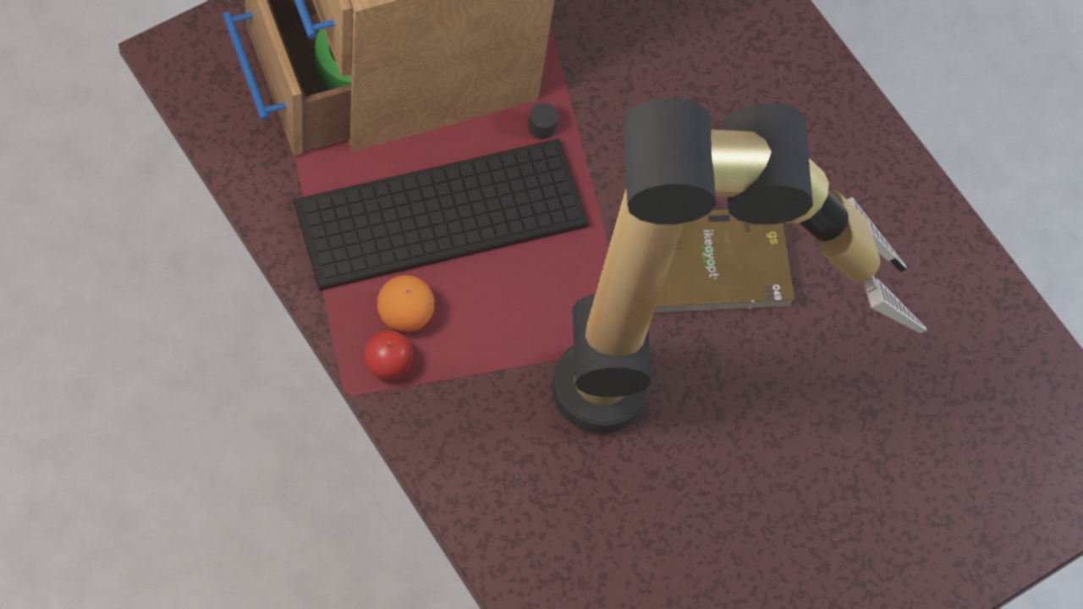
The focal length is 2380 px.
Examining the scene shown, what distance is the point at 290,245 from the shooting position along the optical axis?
3.037 m

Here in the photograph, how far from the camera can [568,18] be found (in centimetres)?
321.6

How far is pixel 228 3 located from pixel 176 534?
0.965 metres

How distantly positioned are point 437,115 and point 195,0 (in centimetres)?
120.5

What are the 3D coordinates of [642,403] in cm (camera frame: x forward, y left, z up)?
(294.8, -12.5, -12.3)

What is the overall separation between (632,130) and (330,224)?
2.320 feet

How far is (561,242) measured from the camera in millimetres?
3070

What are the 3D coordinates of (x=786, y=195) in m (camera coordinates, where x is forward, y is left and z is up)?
(2.500, -0.257, 0.114)

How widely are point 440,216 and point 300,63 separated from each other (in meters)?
0.291

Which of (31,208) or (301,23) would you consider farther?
(31,208)

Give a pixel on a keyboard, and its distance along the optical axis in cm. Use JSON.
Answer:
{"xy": [439, 214], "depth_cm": 305.3}

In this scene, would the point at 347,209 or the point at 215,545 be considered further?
the point at 215,545

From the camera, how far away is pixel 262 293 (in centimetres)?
393.8

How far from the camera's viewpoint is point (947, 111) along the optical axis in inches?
165.29

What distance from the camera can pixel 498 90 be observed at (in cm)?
309.2

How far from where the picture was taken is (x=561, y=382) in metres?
2.948

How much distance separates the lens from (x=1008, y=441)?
9.856ft

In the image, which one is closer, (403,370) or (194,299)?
(403,370)
